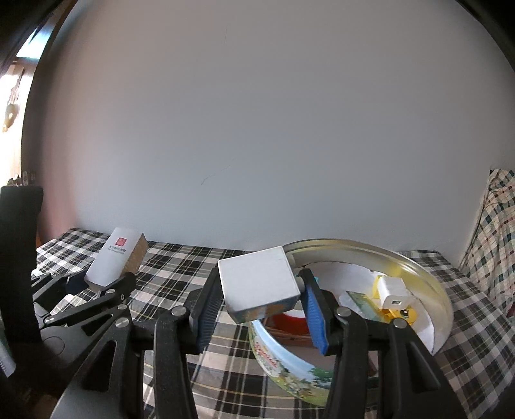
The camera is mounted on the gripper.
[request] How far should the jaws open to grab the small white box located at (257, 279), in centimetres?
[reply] My estimate is 3.6 cm.
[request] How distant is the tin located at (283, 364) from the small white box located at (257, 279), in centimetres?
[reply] Straight line: 8.6 cm.
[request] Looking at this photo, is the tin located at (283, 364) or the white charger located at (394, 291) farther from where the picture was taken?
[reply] The white charger, I'd say.
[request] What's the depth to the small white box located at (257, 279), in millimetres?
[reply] About 97 mm from the camera.
